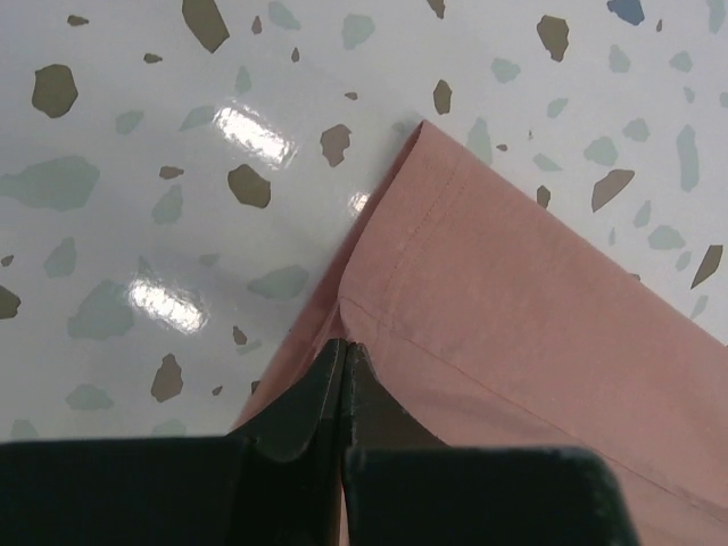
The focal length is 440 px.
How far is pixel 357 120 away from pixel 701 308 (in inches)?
8.05

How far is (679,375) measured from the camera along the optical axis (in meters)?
0.234

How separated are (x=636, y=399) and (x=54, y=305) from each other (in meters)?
0.274

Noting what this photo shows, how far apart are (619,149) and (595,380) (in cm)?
11.4

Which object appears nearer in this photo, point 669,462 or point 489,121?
point 489,121

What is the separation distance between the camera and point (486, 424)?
0.215 m

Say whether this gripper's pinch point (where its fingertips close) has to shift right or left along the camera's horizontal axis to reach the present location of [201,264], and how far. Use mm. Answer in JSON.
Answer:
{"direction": "left", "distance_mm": 61}

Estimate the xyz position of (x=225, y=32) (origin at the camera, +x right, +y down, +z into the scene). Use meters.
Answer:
(-0.056, -0.093, 0.168)

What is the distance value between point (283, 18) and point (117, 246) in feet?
0.361

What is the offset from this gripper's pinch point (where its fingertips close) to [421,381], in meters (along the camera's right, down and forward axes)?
(0.031, 0.024, 0.057)

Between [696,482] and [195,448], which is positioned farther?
[696,482]

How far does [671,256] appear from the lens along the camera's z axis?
0.224 metres

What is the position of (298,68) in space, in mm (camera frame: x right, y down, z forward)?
(-29, -83, 175)

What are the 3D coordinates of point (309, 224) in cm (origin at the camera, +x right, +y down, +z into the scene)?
(-2.6, -2.2, 18.6)

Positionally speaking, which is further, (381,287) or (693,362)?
(693,362)

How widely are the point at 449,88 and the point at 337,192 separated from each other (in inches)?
2.59

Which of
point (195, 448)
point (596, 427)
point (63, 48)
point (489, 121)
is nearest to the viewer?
point (195, 448)

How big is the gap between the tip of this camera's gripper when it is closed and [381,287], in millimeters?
53

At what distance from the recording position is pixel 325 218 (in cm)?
18.6

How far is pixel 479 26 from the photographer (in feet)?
0.612

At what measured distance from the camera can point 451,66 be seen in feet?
0.613

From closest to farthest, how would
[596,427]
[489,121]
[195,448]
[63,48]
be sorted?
[195,448], [63,48], [489,121], [596,427]

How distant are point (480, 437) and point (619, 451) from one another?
8.1 cm

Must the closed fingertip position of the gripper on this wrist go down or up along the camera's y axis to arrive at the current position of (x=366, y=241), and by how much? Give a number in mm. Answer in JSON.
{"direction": "up", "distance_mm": 39}

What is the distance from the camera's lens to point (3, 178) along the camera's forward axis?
0.161m

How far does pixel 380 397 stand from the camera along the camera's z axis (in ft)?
0.312

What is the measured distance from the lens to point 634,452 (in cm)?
23.4
